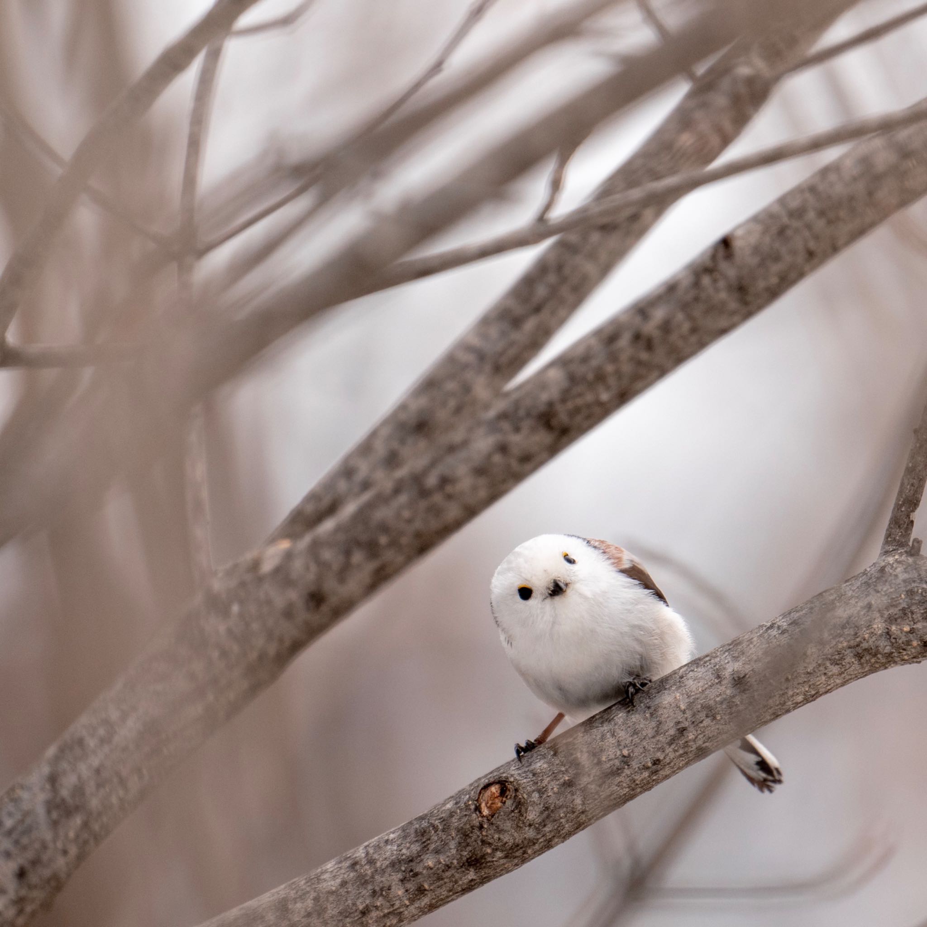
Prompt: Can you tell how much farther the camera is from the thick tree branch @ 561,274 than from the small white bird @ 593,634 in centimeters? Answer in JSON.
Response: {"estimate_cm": 10.0}

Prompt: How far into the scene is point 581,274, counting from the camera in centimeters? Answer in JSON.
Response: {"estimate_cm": 40.2}

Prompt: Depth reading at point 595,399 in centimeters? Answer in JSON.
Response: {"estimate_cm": 36.2}

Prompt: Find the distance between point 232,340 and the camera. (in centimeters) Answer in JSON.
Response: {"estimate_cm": 39.6}

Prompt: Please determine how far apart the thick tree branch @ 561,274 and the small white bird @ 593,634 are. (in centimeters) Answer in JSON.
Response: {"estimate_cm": 13.9}

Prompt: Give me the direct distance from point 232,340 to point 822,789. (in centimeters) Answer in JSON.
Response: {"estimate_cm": 28.2}

